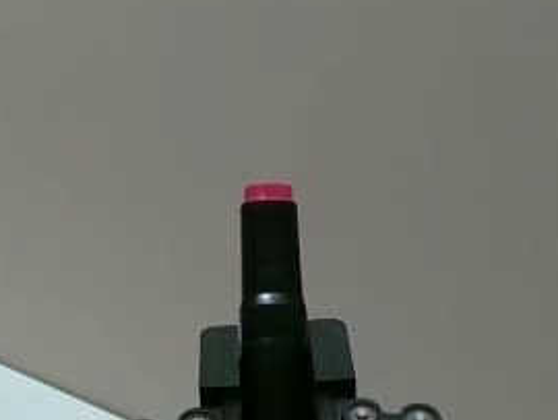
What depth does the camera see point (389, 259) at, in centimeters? approximately 40 cm
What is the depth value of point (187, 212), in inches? approximately 18 in
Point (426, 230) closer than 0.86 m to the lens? yes
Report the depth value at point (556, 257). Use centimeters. approximately 36 cm
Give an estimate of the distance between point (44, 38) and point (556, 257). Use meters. approximately 0.30 m
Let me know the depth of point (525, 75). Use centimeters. approximately 34 cm
